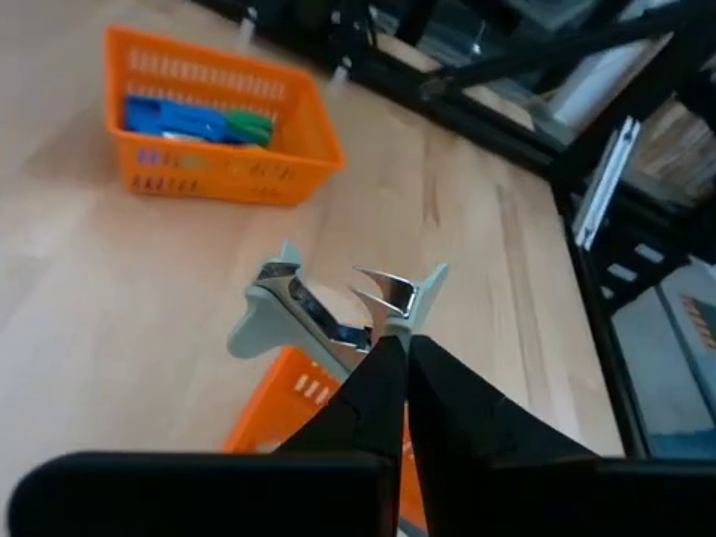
Input: Distance of the grey staple remover at [300, 319] from the lens?
Output: Roughly 13.7 centimeters.
Input: Distance of the spot at pixel [42, 440] from the lens?
Output: Roughly 21.3 centimeters.
Input: Distance of the spot at pixel [334, 384] from the lens?
Output: Roughly 26.6 centimeters.
Input: Distance of the spot at pixel [132, 48] from the lens?
Output: Roughly 33.0 centimeters.
Input: Distance of the spot at pixel [214, 316] from the lens?
Output: Roughly 28.9 centimeters.
